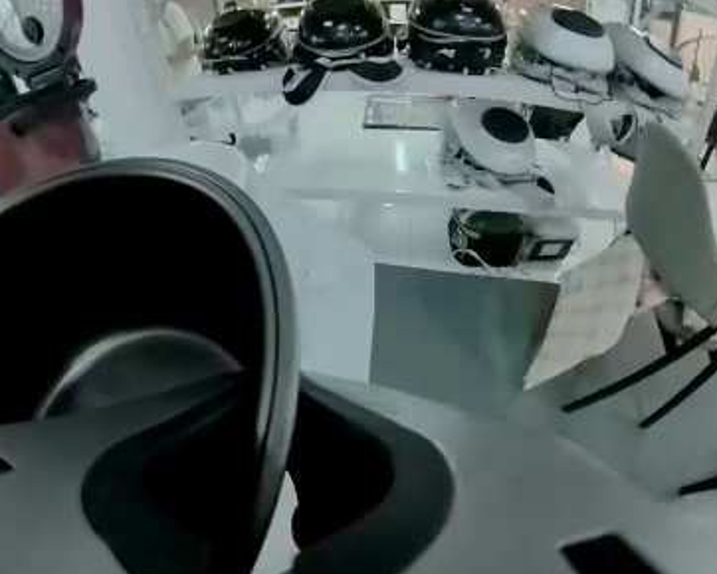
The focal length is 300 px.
Of point column 111, row 329 and point column 426, row 20, the one sitting further away is point column 426, row 20.
The distance from the camera to point column 64, row 70 is 222 mm.
The depth of point column 62, row 8 is 154 mm.
Between point column 529, row 345 and point column 339, row 54, the one that lies farther from the camera is point column 529, row 345.
The distance of point column 64, row 70 from point column 111, row 329 is about 437 mm.
The camera is separated from point column 141, row 64 by 666 mm.
